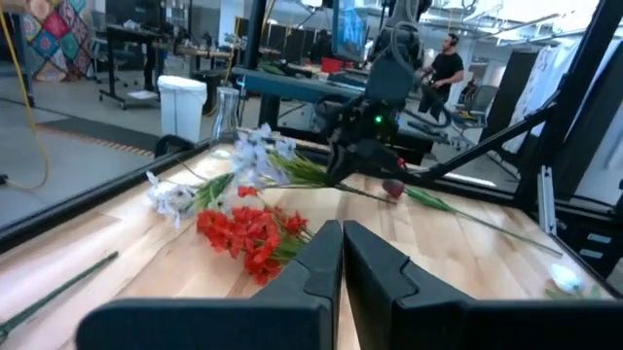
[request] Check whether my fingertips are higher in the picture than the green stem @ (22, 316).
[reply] yes
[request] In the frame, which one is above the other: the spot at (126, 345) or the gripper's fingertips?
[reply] the gripper's fingertips
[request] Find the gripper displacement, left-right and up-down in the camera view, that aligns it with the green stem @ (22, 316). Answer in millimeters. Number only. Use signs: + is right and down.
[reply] -246, 136
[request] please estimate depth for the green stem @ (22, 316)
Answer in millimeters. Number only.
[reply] 252
